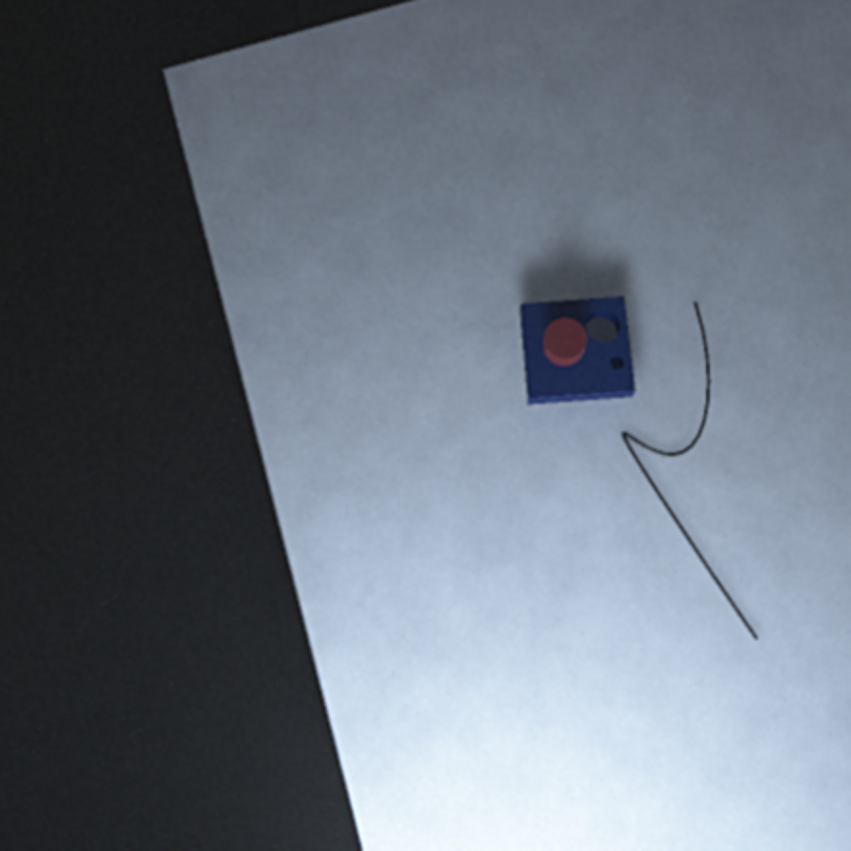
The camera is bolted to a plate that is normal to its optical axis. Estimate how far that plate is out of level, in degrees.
13 deg
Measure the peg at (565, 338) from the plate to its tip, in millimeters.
31 mm
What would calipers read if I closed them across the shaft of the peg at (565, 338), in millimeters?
52 mm
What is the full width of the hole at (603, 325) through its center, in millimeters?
43 mm
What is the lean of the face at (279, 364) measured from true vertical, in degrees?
90 deg
